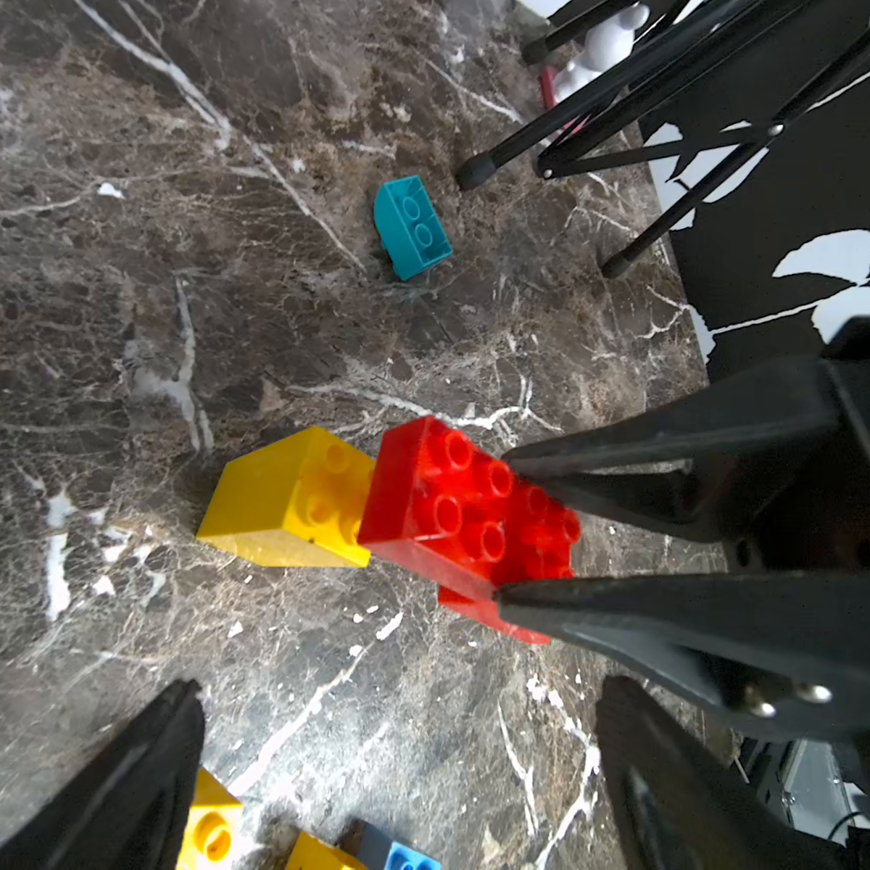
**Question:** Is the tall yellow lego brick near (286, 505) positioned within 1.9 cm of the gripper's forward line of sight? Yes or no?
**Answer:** no

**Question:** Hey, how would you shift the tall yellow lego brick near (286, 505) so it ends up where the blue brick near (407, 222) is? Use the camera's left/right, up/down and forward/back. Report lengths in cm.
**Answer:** right: 3.9 cm / up: 13.1 cm / forward: 14.3 cm

